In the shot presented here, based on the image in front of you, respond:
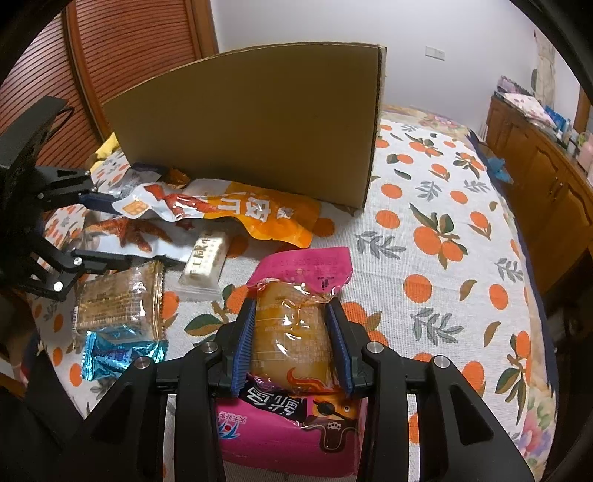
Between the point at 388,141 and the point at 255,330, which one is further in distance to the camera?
the point at 388,141

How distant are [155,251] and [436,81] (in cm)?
220.5

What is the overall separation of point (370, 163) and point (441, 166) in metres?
0.144

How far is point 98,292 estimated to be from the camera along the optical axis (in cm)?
12.0

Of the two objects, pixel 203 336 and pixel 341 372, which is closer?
pixel 341 372

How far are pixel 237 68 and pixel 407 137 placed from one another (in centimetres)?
24.6

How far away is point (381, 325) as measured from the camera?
118 mm

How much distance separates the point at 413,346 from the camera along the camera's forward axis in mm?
106

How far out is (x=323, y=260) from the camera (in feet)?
0.368

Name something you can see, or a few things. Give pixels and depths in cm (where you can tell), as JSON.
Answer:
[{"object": "white bar packet", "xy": [206, 259], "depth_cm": 14.1}, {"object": "wooden cabinet", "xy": [537, 178]}, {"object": "blue wrapper", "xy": [118, 356], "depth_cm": 9.8}, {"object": "orange-print cloth", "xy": [426, 241], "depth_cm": 15.0}]

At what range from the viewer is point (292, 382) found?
74mm

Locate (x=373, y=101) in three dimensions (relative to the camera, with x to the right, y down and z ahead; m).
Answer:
(0.047, -0.081, 0.104)

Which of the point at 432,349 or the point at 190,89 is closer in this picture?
the point at 432,349

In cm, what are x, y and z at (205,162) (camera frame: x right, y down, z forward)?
(-8.0, -7.9, 19.4)

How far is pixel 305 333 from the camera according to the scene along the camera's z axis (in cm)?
8.8

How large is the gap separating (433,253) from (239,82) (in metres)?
0.179

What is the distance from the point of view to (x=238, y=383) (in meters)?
0.065

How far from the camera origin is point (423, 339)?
0.108m
